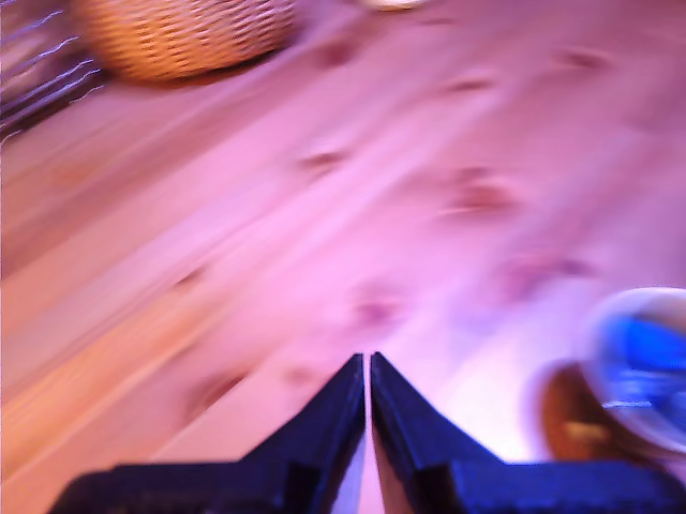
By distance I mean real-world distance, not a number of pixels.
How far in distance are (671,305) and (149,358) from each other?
307mm

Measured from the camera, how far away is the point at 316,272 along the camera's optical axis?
0.348 meters

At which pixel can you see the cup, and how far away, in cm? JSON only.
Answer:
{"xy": [643, 369], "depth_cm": 24.5}

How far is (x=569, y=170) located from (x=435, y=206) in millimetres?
110

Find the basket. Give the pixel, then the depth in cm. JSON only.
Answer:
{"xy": [183, 39], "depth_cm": 41.9}

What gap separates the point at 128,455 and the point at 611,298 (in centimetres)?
32.0

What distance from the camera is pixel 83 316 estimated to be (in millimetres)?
340

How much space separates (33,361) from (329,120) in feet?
0.949

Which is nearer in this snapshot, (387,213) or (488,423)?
(488,423)

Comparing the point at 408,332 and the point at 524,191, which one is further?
the point at 524,191

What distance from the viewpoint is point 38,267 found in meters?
0.362

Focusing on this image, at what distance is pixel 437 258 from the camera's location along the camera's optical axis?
34.8cm

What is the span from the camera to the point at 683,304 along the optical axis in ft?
0.824

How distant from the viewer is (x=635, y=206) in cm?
36.0

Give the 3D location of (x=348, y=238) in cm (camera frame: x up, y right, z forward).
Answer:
(1.4, 0.5, 36.2)

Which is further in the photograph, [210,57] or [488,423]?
[210,57]

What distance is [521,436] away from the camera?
0.283 meters

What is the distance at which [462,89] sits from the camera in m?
0.437

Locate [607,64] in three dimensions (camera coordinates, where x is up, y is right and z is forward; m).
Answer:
(0.174, 0.239, 0.440)
